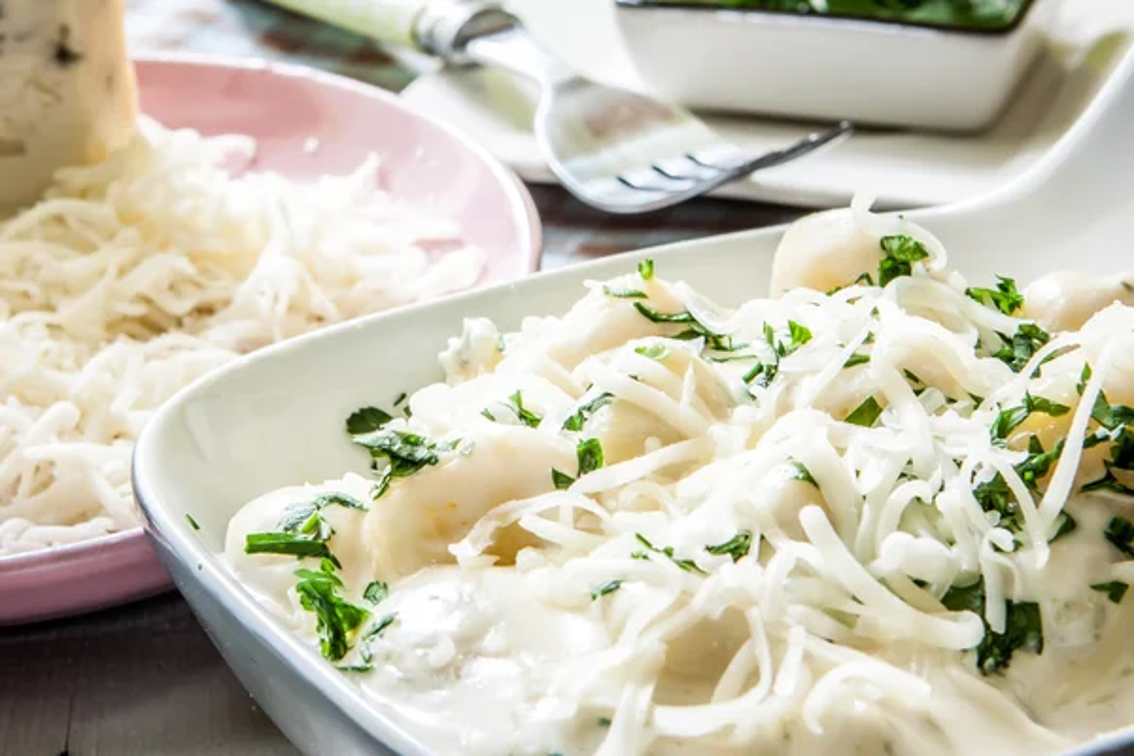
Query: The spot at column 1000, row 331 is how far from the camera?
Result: About 29.8cm.
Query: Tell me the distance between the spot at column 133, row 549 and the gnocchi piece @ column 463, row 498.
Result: About 5.8cm.
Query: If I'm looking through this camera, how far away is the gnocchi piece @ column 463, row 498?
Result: About 27.1cm.
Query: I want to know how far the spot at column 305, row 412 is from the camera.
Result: About 30.9cm.
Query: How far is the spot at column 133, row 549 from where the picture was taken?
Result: About 30.2cm.
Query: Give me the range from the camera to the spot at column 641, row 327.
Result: About 29.9cm.
